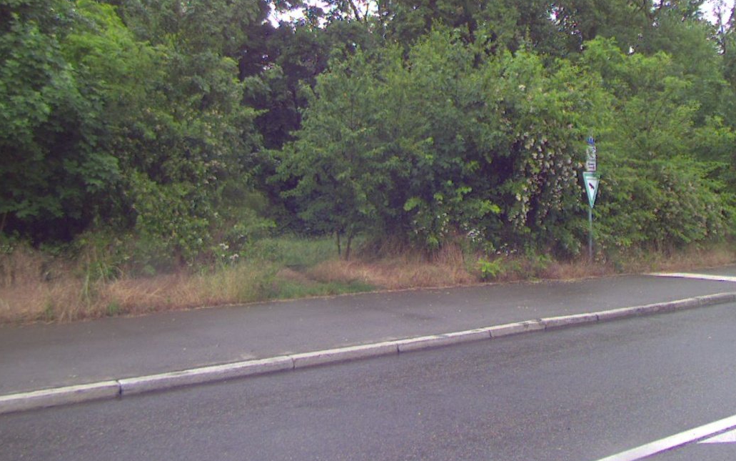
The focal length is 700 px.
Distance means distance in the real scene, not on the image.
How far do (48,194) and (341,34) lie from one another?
16436mm

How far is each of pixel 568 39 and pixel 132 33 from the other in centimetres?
2494

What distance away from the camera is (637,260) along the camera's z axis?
1622cm

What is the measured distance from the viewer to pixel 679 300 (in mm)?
10692

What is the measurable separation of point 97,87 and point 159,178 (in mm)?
2351

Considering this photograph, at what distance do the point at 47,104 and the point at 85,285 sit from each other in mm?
2606

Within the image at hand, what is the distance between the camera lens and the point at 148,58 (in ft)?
36.3

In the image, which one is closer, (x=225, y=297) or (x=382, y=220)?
(x=225, y=297)

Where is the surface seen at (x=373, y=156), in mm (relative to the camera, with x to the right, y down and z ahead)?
(109, -1380, 13539)

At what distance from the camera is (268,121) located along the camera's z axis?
28365 millimetres

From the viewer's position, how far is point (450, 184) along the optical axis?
1376cm

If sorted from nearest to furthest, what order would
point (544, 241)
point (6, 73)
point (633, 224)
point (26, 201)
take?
point (6, 73) → point (26, 201) → point (544, 241) → point (633, 224)

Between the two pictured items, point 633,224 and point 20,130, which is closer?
point 20,130

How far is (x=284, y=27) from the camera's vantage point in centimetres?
2635

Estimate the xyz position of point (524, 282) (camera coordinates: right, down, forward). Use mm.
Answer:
(2690, 856, 12229)

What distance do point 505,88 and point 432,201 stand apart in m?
2.61

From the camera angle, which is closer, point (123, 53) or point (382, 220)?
point (123, 53)

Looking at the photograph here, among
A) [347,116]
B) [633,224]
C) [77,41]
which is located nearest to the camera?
[77,41]

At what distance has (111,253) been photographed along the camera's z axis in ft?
37.5

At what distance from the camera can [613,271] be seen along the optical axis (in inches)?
580

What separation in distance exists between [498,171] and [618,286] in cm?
388

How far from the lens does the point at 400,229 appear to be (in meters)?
15.0

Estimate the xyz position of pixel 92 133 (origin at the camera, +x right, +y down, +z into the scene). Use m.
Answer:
(-4.40, -1.49, 11.06)
